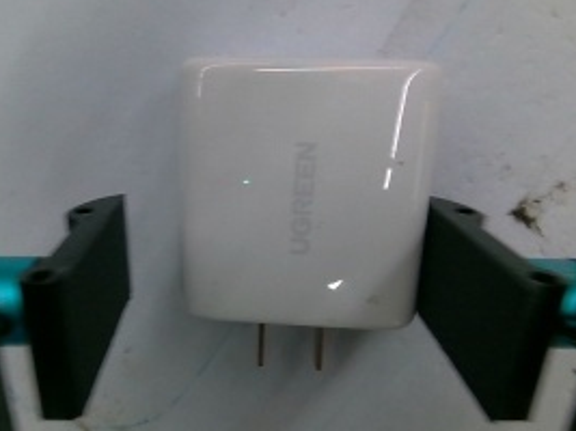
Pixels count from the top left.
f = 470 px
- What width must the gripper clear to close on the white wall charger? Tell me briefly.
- Close to 4.3 centimetres.
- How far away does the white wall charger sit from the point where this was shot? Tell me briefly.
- 8.0 centimetres.
